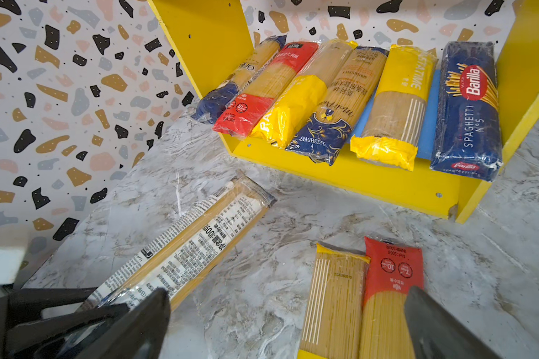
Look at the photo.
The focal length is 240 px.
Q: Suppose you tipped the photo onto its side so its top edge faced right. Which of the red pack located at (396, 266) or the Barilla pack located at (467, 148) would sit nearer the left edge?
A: The red pack.
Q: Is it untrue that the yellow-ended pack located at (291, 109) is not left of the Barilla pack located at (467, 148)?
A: Yes.
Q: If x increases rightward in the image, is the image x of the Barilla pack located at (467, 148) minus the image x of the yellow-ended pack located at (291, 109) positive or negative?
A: Positive.
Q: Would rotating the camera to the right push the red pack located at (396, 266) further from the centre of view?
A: No.
